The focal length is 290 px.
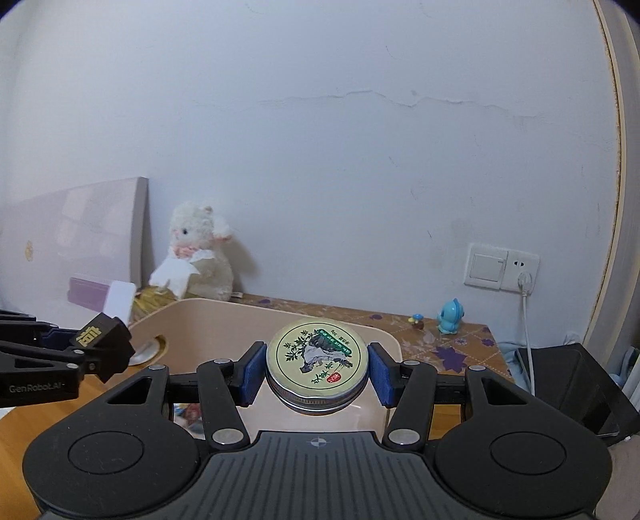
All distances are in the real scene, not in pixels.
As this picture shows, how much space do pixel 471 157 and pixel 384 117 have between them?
18.9 centimetres

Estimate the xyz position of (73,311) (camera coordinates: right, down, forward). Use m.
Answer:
(-0.830, 0.103, 0.776)

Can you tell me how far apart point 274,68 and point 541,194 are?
24.55 inches

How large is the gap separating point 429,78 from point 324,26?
0.247m

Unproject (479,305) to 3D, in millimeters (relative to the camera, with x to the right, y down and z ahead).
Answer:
(357, 51, 584)

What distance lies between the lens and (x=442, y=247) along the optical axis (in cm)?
56.7

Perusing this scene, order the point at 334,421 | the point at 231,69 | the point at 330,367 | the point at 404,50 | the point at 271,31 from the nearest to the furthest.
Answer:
the point at 330,367, the point at 334,421, the point at 404,50, the point at 271,31, the point at 231,69

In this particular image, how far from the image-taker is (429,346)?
517 millimetres

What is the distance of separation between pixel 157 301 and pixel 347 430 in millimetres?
392

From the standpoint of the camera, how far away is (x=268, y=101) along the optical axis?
549 millimetres

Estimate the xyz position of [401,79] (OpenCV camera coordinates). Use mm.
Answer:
(167, -398, 473)

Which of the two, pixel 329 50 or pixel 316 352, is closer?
pixel 316 352

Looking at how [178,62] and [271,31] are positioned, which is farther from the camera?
[178,62]

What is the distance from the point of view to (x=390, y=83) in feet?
1.579

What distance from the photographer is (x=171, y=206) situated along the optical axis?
2.249 feet

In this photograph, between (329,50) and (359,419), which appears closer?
(359,419)

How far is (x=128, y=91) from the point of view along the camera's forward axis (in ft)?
1.979

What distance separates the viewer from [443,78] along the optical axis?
17.73 inches

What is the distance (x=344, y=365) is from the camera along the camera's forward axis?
4.70 inches

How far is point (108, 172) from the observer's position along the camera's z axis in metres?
0.703

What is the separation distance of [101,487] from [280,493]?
3.4cm

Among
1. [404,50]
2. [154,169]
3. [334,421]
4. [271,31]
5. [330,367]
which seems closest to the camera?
[330,367]

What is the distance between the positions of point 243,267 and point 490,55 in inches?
29.16
